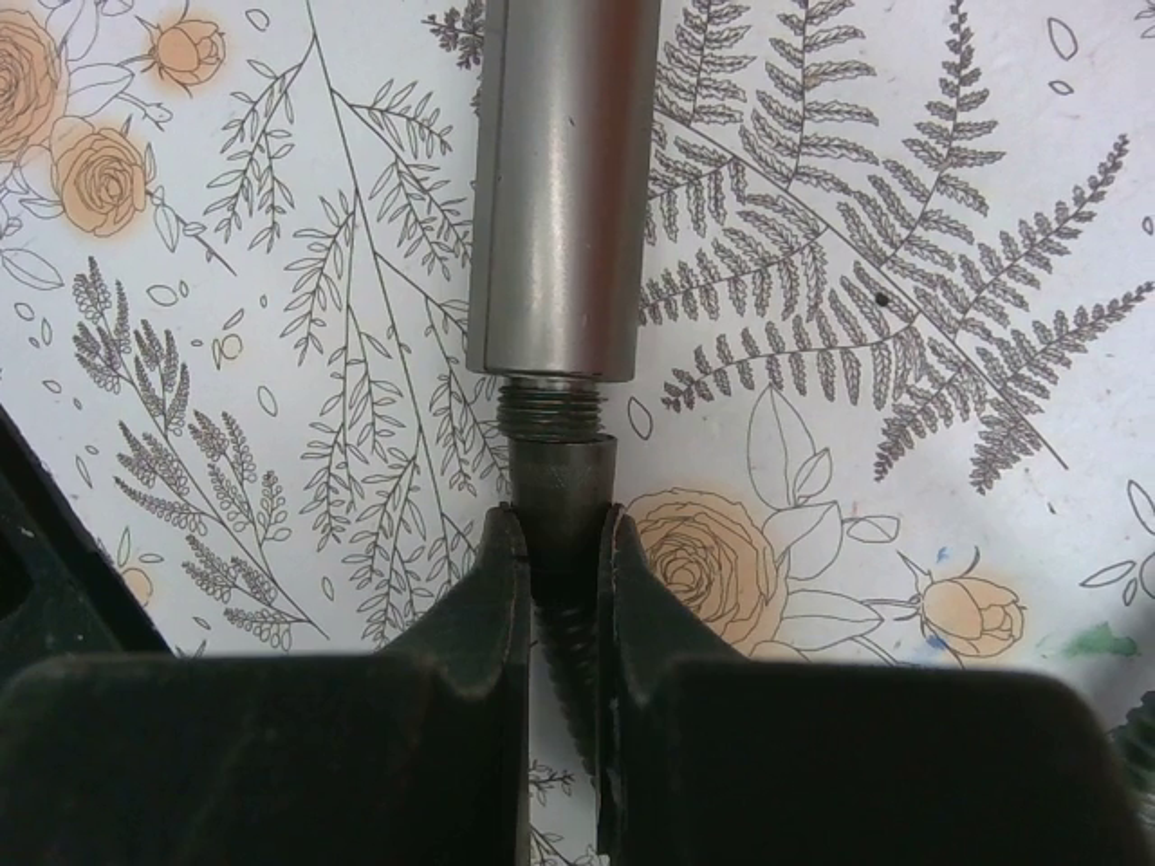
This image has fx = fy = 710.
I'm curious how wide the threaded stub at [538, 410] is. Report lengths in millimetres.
11 millimetres.
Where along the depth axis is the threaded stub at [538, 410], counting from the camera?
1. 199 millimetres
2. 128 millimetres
2. 128 millimetres
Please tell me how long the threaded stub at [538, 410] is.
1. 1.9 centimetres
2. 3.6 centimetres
1. 1.9 centimetres
